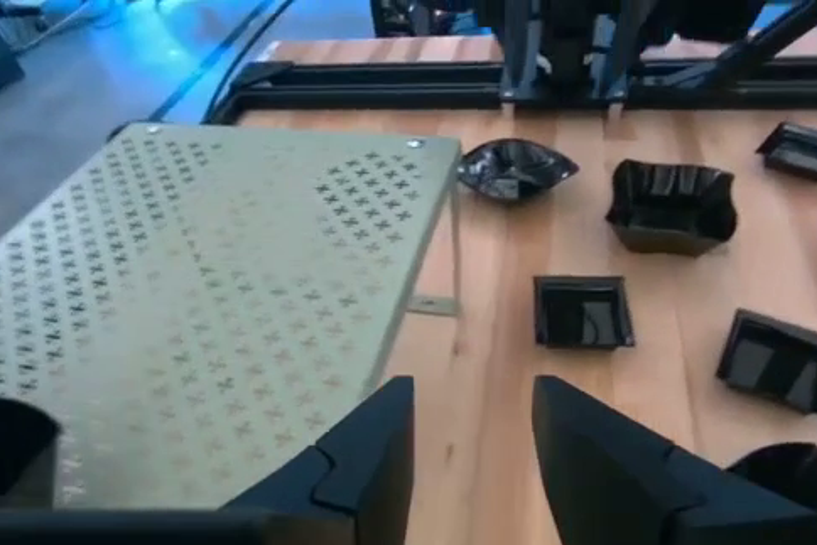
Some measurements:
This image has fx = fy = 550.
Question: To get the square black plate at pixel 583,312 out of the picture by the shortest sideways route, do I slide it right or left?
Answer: Right

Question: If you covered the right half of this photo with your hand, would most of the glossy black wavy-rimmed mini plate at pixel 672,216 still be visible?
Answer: No

